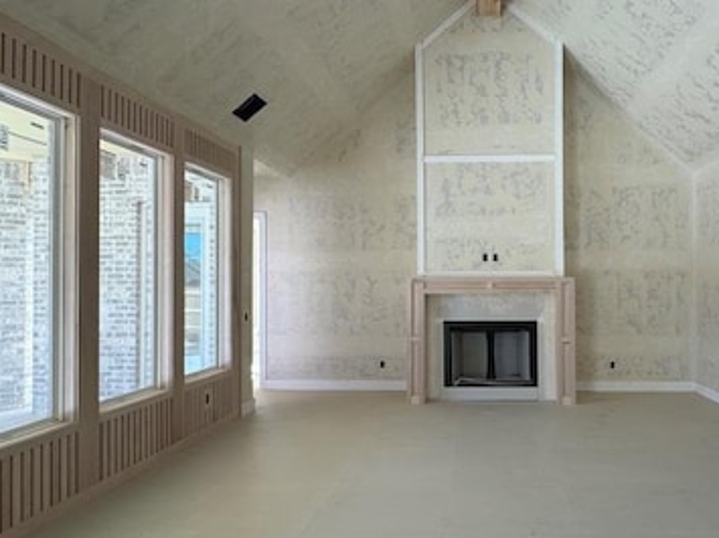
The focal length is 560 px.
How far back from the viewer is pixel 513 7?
6369 mm

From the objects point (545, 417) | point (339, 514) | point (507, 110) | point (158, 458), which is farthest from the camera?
point (507, 110)

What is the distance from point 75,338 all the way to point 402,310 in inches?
162

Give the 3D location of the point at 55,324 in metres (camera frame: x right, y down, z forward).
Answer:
(-1.73, 0.33, 3.73)

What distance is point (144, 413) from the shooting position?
4432mm

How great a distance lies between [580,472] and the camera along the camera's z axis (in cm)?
377

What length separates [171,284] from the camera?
15.9 feet

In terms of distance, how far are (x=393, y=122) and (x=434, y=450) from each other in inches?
170

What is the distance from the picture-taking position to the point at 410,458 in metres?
4.34

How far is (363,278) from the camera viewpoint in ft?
24.1

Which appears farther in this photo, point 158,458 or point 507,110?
point 507,110

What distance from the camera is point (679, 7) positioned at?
4.07 metres

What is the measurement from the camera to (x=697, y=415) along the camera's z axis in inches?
204

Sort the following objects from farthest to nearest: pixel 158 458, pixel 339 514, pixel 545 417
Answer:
pixel 545 417 > pixel 158 458 > pixel 339 514

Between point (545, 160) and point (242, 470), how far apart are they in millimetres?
4581

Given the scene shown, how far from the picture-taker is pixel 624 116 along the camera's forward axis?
6576 millimetres

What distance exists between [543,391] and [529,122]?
319 centimetres

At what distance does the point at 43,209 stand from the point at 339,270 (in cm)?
408

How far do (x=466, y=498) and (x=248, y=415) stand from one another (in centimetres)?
317

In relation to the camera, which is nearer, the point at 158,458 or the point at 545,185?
the point at 158,458

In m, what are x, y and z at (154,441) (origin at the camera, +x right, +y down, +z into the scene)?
(-1.45, 1.29, 4.54)

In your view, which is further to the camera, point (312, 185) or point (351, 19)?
point (312, 185)

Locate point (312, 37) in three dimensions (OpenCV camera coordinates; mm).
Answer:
(-348, -2013, 5089)
